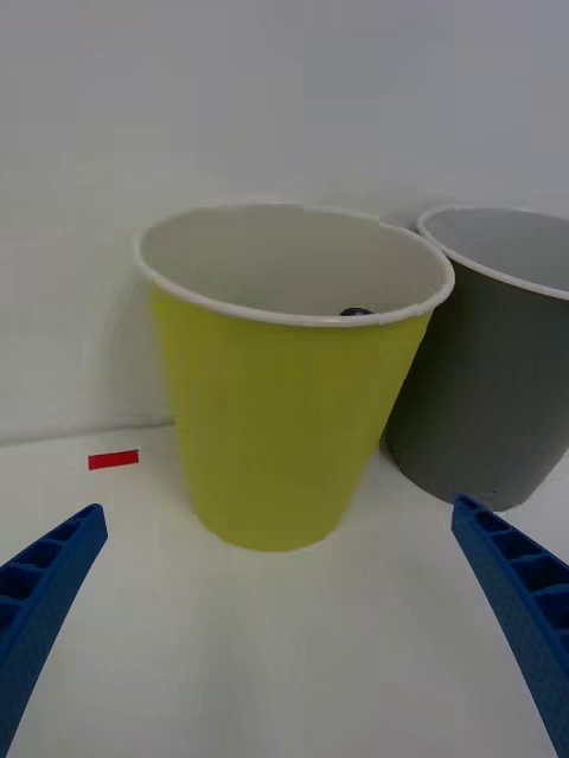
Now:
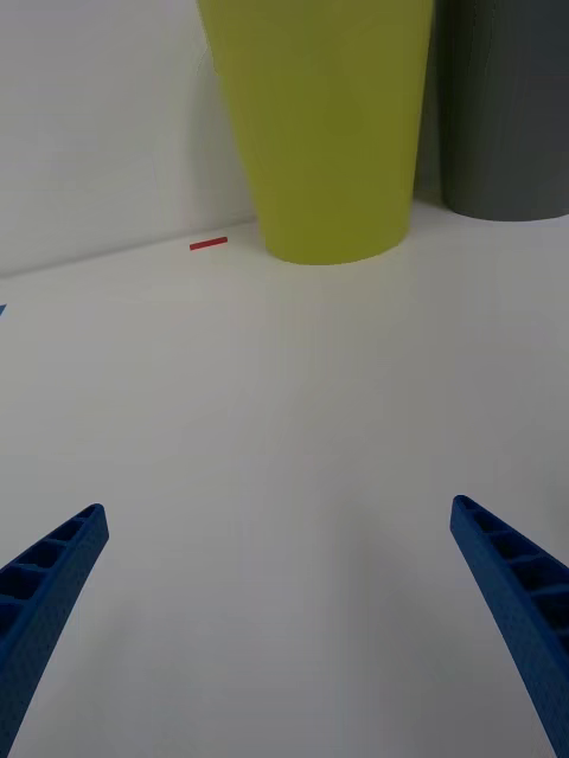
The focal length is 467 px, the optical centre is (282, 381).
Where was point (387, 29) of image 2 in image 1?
[374, 378]
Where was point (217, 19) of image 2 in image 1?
[165, 317]
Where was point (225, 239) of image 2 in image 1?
[136, 458]
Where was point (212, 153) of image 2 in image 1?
[134, 361]
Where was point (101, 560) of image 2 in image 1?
out of view
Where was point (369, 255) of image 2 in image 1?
[306, 542]
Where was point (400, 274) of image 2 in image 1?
[341, 591]
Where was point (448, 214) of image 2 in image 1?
[392, 473]
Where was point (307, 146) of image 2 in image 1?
[256, 458]
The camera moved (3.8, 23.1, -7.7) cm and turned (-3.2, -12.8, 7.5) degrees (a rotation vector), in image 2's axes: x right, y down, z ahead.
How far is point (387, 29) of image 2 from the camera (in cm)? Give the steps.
Same point in image 1: (374, 378)
Lens distortion: small
With the camera's turn undone = (374, 378) rotated by (3.2, 12.8, -7.5) degrees = (486, 331)
Shift in y = 331 − 29 = 302 px
Pixels from centre = 331 − 381 = -50 px
Depth = (focal length × move down − pixels from centre × move ahead) ÷ shift = (467 × 23.1 − (-50) × (-7.7)) ÷ 302 = (10787.7 − 385) ÷ 302 = 10402.7 ÷ 302 = 34.4 cm
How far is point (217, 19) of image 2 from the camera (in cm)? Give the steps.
Same point in image 1: (165, 317)
Lens distortion: small
With the camera's turn undone = (165, 317) rotated by (3.2, 12.8, -7.5) degrees = (262, 301)
Shift in y = 301 − 19 = 282 px
Pixels from centre = 301 − 381 = -80 px
Depth = (focal length × move down − pixels from centre × move ahead) ÷ shift = (467 × 23.1 − (-80) × (-7.7)) ÷ 282 = (10787.7 − 616) ÷ 282 = 10171.7 ÷ 282 = 36.1 cm
